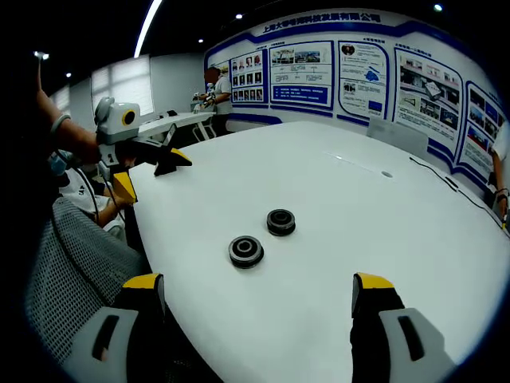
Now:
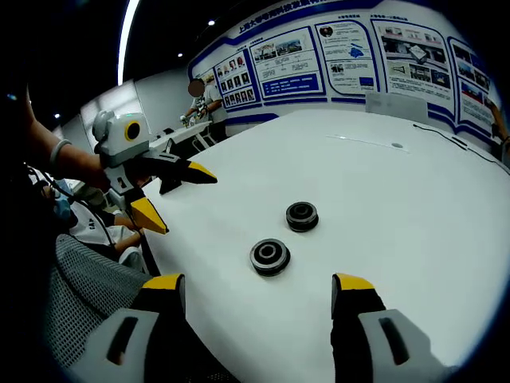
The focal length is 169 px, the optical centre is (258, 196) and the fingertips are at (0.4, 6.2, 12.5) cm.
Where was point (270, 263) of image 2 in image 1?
[245, 257]
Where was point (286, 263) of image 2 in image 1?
[259, 259]
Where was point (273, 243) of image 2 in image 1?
[251, 240]
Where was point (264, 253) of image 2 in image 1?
[242, 247]
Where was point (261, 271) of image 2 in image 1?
[236, 263]
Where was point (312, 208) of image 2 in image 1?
[291, 217]
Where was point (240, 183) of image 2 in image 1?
[229, 180]
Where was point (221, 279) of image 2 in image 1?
[199, 264]
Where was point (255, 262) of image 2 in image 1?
[232, 253]
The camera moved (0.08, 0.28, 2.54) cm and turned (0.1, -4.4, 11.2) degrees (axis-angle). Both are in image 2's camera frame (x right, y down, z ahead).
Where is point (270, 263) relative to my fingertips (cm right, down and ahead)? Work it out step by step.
In image 1: (245, 257)
Lens distortion: small
Corrected for the turn = (245, 257) rotated by (-0.1, 4.4, -11.2) degrees = (270, 257)
Shift in y = 257 - 263 = -6 px, too small to triangulate
Estimated depth ≈ 16.4 cm
Right of the camera ≈ 1.3 cm
Down from the camera ≈ 6.9 cm
From the fingertips = (right, down, depth) - fingertips = (1.3, 6.9, 16.4) - (0.4, 6.2, 12.5) = (0.9, 0.7, 3.9) cm
Would closing now pinch that exact spot? no
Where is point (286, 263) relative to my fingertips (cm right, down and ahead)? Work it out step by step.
In image 1: (259, 259)
Lens distortion: small
Corrected for the turn = (259, 259) rotated by (-0.1, 4.4, -11.2) degrees = (284, 257)
Shift in y = 257 - 263 = -6 px, too small to triangulate
Estimated depth ≈ 17.2 cm
Right of the camera ≈ 3.1 cm
Down from the camera ≈ 7.3 cm
From the fingertips = (right, down, depth) - fingertips = (3.1, 7.3, 17.2) - (0.4, 6.2, 12.5) = (2.7, 1.1, 4.7) cm
Would closing now pinch that exact spot? no
